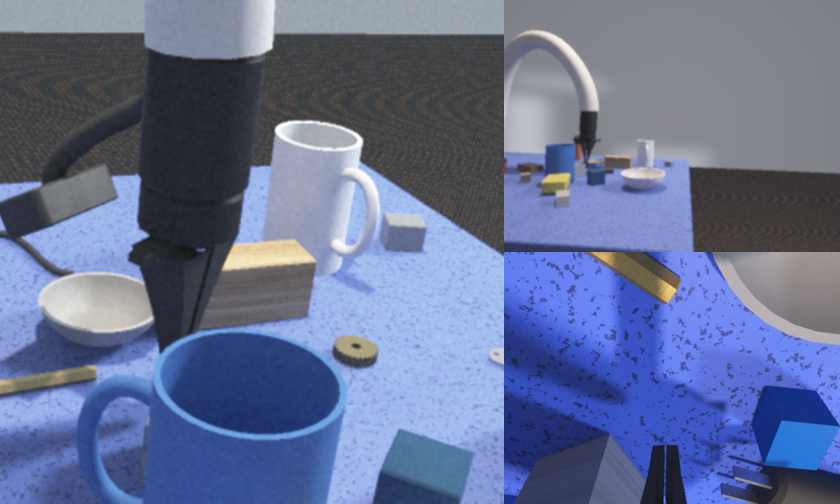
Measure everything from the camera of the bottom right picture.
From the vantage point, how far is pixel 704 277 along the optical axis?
9.3cm

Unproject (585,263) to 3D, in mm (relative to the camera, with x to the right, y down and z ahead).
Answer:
(-27, -36, 92)

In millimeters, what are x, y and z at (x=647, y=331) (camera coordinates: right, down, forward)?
(-9, -17, 104)

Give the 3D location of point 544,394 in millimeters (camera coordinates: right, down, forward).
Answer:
(-53, 7, 121)

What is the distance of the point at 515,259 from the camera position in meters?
0.09

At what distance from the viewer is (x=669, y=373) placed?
11.3 centimetres

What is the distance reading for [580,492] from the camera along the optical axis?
0.353 ft

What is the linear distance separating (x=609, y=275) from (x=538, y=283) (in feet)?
0.08

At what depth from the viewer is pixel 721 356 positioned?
108 millimetres

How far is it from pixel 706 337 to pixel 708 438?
0.05 meters

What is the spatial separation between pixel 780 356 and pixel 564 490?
0.10m

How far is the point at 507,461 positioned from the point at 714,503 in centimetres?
10.7

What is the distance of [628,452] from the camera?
5.40 inches

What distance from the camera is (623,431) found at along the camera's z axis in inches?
5.12

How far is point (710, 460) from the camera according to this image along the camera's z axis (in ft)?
0.45

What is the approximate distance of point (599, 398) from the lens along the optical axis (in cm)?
12.1

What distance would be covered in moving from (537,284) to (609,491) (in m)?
0.08
